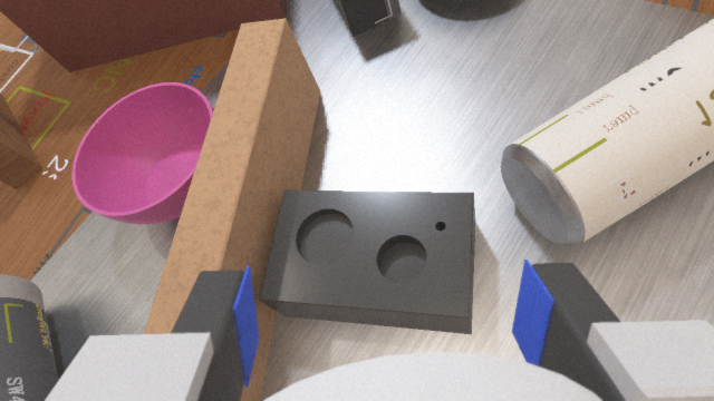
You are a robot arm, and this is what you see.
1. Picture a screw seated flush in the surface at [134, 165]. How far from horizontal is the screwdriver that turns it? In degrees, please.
37
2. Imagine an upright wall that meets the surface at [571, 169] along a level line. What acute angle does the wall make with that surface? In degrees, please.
75
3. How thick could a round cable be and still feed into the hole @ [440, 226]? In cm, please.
0.5
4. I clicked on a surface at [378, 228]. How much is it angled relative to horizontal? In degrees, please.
0
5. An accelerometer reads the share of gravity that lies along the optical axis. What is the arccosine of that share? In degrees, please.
31
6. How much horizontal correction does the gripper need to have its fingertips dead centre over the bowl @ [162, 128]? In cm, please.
18.5
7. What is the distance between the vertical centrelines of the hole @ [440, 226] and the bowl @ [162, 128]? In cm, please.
16.8
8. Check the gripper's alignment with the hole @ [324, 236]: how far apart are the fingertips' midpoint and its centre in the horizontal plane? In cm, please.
6.9
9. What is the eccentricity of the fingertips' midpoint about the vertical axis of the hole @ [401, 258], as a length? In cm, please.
4.0
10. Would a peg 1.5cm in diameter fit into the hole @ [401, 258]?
Yes.
